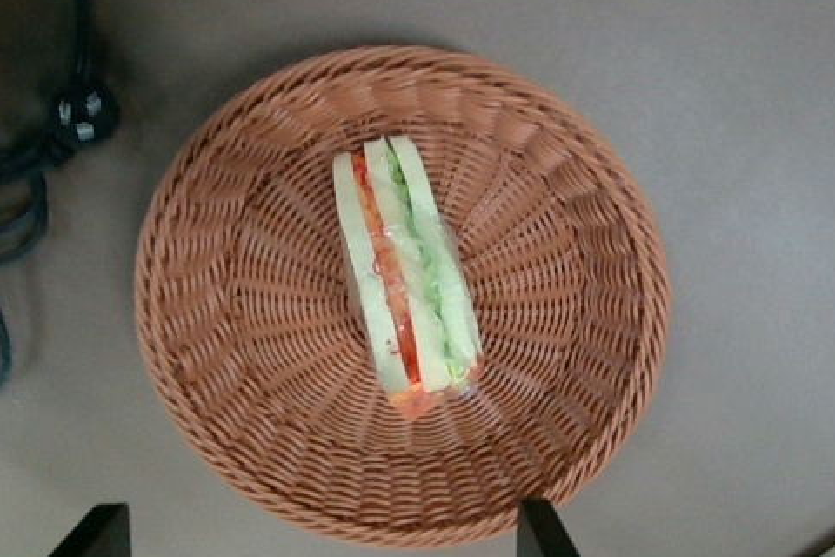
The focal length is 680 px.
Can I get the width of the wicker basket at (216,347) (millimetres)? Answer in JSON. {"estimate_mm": 290}
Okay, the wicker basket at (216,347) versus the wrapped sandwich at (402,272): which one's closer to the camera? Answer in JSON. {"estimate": "wrapped sandwich"}
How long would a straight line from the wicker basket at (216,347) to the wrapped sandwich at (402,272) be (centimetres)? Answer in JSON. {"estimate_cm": 15}
